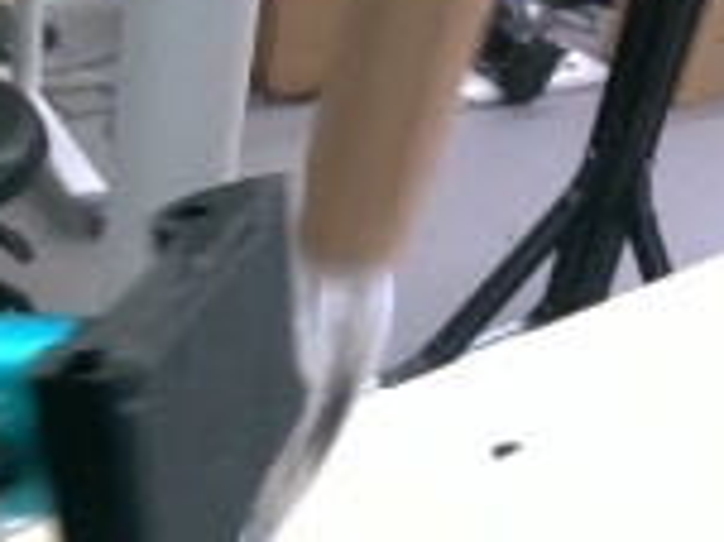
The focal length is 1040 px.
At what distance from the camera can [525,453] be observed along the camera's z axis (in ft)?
1.883

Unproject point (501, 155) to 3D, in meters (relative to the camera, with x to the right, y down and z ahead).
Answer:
(0.316, -0.258, 2.304)

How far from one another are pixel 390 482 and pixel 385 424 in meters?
0.043

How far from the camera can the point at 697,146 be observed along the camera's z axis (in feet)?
8.277

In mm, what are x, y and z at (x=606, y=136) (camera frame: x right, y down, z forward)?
(366, -200, 1509)

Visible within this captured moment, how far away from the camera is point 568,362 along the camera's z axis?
2.124ft

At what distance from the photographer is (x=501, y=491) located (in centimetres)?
54.7

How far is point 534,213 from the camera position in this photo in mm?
2130

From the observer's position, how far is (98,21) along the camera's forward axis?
253.3cm

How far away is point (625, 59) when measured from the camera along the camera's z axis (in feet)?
4.770

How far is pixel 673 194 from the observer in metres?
2.283

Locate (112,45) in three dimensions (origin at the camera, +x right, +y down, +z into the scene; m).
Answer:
(-0.552, -0.515, 2.448)

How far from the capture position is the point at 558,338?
2.196 feet
